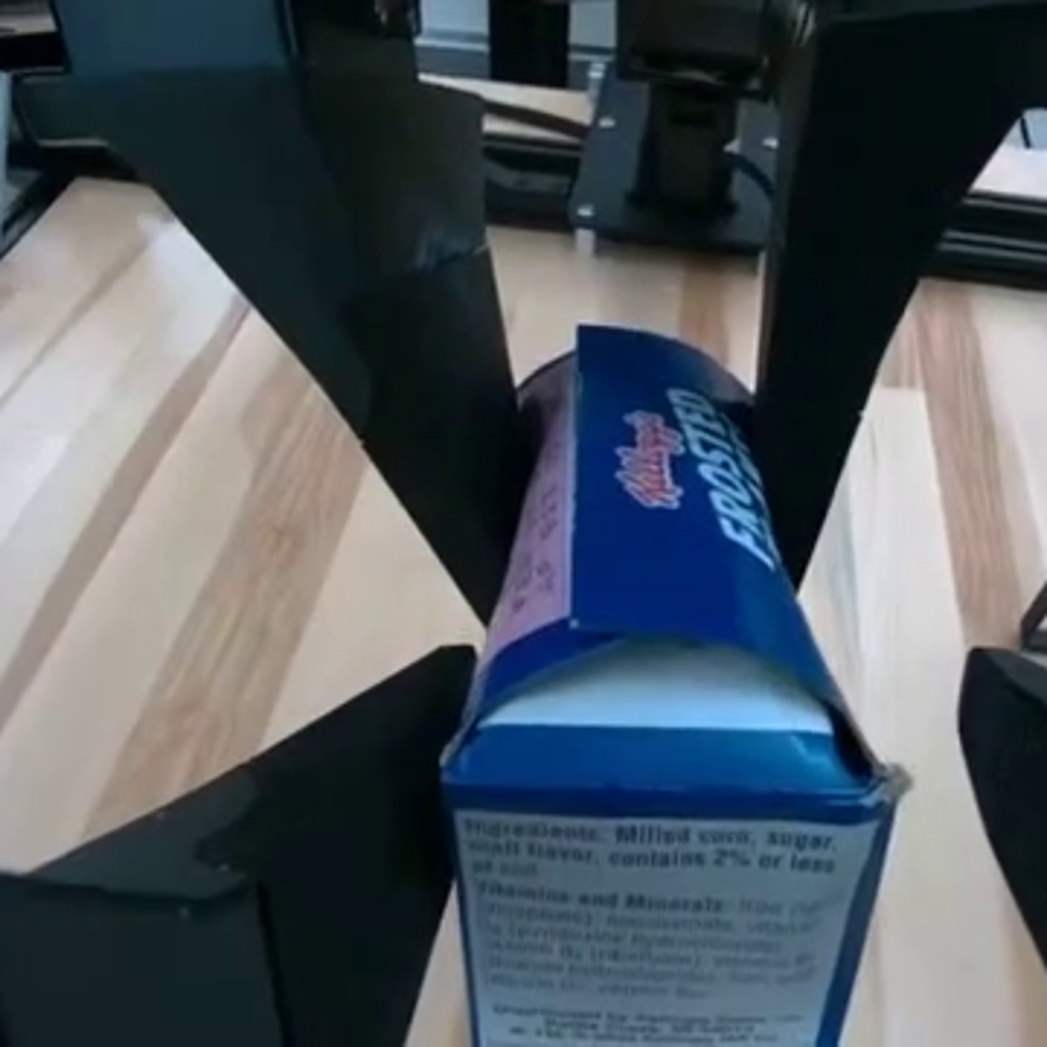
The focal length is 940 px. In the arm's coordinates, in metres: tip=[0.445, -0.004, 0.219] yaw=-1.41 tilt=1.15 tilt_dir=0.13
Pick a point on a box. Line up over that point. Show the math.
Box: at (673, 795)
Going straight down, the gripper lands at: (729, 684)
Gap right in the image ≈ -0.009 m
Gap up in the image ≈ -0.025 m
Image right, in the arm's axes = (cos(yaw), sin(yaw)) = (cos(-1.41), sin(-1.41)) = (0.160, -0.987)
Image up, in the arm's axes = (-sin(yaw), cos(yaw)) = (0.987, 0.160)
Move = gap right · image right + gap up · image up = -0.009 · (0.160, -0.987) + (-0.025) · (0.987, 0.160) = (-0.026, 0.005) m
New position = tip + move = (0.445, -0.004) + (-0.026, 0.005) = (0.419, 0.001) m
Distance to move = √((-0.026)² + 0.005²) = 0.026 m
Lined up before the move (within 0.02 m)? 0.026 ≥ 0.02, so no
